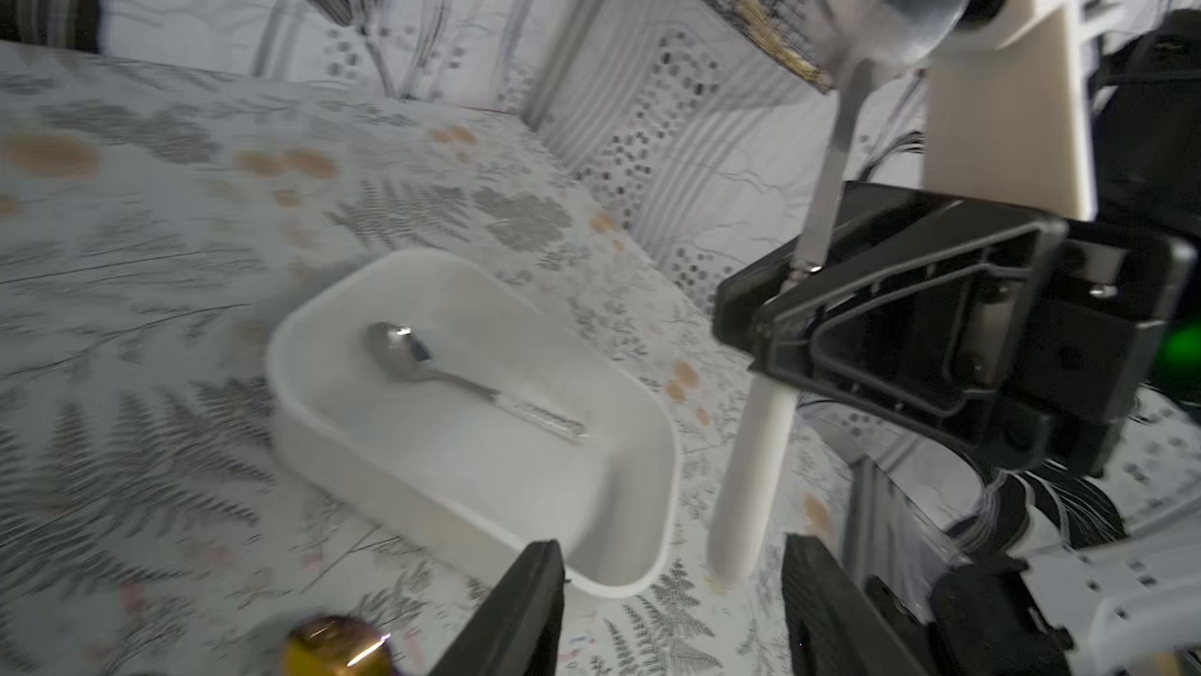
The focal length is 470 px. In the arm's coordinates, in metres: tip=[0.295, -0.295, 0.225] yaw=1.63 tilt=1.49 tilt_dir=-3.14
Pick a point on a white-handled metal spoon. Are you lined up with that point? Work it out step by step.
White-handled metal spoon: pixel (754, 470)
Going straight down, the gripper lands: below the image
Offset right in the image ≈ 0.025 m
Offset up in the image ≈ 0.028 m
Image right, in the arm's axes = (cos(yaw), sin(yaw)) = (cos(1.63), sin(1.63)) = (-0.059, 0.998)
Image up, in the arm's axes = (-sin(yaw), cos(yaw)) = (-0.998, -0.059)
Move = offset right × image right + offset up × image up = 0.025 × (-0.059, 0.998) + 0.028 × (-0.998, -0.059) = (-0.029, 0.023) m
Target = tip + move = (0.295, -0.295) + (-0.029, 0.023) = (0.266, -0.272) m
Length of the move = √((-0.029)² + 0.023²) = 0.037 m
Lined up (within 0.02 m)? 0.037 ≥ 0.02, so no
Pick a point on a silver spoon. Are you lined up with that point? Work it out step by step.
Silver spoon: pixel (453, 376)
Going straight down, the gripper lands: below the image
Offset right in the image ≈ -0.044 m
Offset up in the image ≈ 0.210 m
Image right, in the arm's axes = (cos(yaw), sin(yaw)) = (cos(1.63), sin(1.63)) = (-0.059, 0.998)
Image up, in the arm's axes = (-sin(yaw), cos(yaw)) = (-0.998, -0.059)
Move = offset right × image right + offset up × image up = -0.044 × (-0.059, 0.998) + 0.210 × (-0.998, -0.059) = (-0.207, -0.056) m
Target = tip + move = (0.295, -0.295) + (-0.207, -0.056) = (0.088, -0.351) m
Length of the move = √((-0.207)² + (-0.056)²) = 0.214 m
Lined up (within 0.02 m)? 0.214 ≥ 0.02, so no
